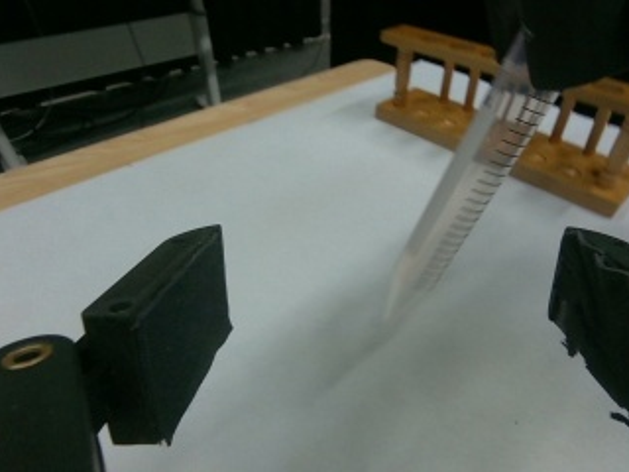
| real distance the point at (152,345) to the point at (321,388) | 160 mm. |
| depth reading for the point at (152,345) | 68 mm. |
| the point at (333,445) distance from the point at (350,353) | 50 mm. |
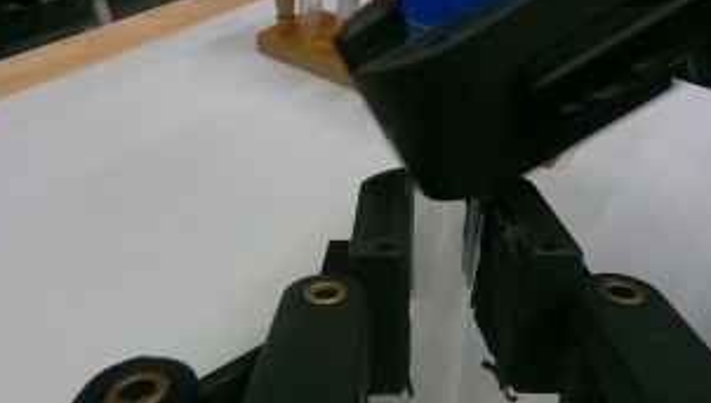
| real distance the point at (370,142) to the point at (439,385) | 230 mm. |
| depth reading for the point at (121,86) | 364 mm. |
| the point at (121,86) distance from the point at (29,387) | 224 mm. |
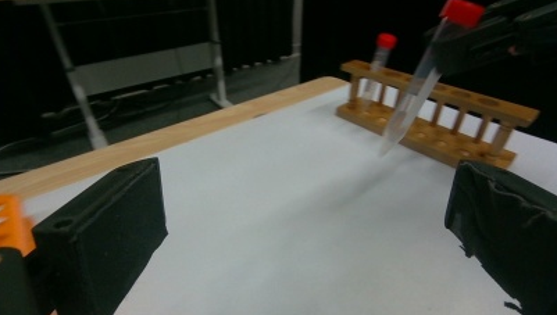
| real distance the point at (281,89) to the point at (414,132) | 1814 mm. |
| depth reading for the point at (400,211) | 319 mm. |
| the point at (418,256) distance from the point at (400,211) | 57 mm. |
